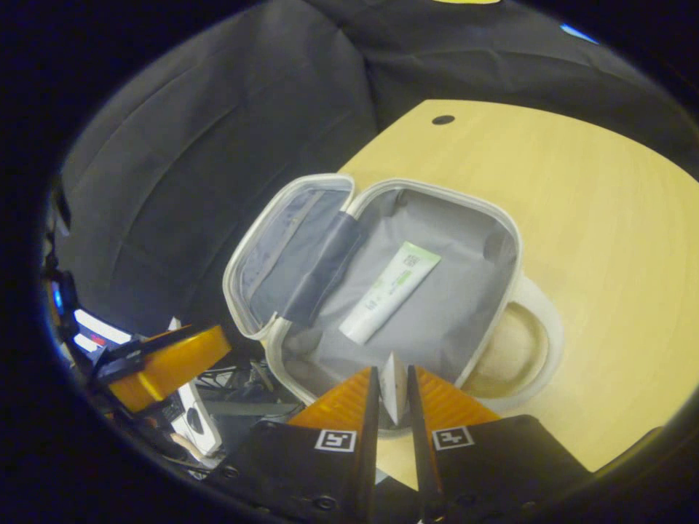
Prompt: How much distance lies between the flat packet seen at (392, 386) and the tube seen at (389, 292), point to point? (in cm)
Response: 14.3

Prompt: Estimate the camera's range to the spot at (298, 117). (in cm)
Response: 78.7

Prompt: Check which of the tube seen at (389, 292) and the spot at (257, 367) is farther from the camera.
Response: spot at (257, 367)

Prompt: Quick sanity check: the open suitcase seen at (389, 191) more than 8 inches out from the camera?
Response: yes

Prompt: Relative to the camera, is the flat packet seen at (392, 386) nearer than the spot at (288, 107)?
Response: yes

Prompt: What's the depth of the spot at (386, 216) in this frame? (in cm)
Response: 30.4

